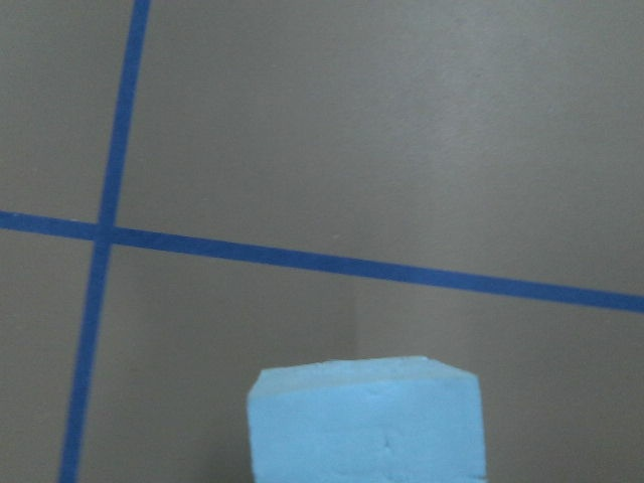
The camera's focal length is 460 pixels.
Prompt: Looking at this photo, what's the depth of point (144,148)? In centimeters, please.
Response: 26.8 centimetres

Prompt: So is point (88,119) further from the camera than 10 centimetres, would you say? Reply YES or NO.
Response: YES

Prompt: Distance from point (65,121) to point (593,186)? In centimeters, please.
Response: 30.9 centimetres

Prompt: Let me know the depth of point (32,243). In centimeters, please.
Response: 26.0 centimetres

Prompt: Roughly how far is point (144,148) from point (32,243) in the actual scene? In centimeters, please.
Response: 8.1 centimetres

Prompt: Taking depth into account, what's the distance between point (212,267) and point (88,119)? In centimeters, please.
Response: 11.4 centimetres

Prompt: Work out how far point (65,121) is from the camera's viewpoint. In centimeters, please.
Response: 27.0 centimetres

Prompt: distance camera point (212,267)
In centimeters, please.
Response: 26.0 centimetres

